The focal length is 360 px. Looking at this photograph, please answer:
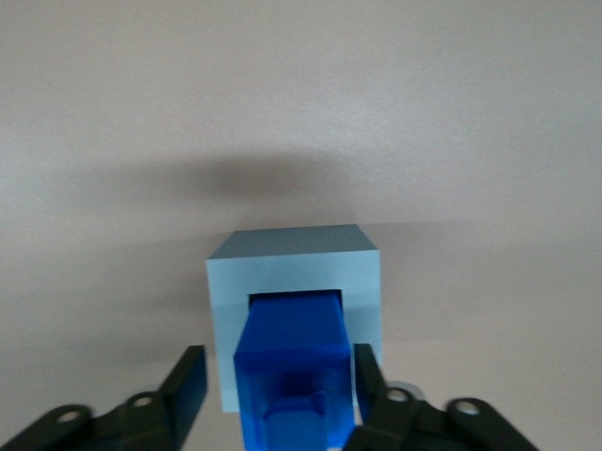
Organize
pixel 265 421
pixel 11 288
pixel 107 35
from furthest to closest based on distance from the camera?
1. pixel 11 288
2. pixel 107 35
3. pixel 265 421

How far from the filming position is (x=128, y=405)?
0.10 m

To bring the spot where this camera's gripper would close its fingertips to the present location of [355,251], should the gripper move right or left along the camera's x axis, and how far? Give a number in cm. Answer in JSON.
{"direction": "right", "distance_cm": 3.6}

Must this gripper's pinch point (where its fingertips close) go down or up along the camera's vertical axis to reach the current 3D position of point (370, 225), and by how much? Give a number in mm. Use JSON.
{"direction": "up", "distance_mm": 53}

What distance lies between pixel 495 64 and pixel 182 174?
0.23m

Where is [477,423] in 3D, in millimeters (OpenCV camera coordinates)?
(43, 49, 89)

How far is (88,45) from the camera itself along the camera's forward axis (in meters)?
0.24

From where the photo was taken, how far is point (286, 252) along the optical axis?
7.68 inches

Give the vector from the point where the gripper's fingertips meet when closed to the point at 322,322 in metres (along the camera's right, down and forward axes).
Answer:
(0.017, -0.010, 0.009)

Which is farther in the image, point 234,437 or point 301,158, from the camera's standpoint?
point 234,437

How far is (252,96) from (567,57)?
217 mm

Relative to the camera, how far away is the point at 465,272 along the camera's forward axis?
272mm

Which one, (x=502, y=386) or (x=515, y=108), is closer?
(x=515, y=108)

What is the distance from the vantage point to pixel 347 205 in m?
0.26

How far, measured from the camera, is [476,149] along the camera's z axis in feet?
0.84

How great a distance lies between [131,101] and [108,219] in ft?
0.28

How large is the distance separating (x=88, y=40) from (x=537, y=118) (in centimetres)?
31.4

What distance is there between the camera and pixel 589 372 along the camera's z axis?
0.941ft

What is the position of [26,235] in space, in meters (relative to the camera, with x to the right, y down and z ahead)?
(-0.206, 0.007, 0.266)

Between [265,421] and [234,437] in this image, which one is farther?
[234,437]

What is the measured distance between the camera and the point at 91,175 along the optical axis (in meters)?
0.26

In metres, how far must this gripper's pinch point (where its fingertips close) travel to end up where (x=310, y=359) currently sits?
0.02

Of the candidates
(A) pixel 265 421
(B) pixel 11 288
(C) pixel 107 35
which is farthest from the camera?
(B) pixel 11 288

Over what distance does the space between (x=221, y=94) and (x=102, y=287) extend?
170 millimetres

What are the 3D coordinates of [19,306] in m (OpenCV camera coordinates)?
(-0.219, 0.062, 0.275)

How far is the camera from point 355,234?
23.1 centimetres

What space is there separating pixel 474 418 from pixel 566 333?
253mm
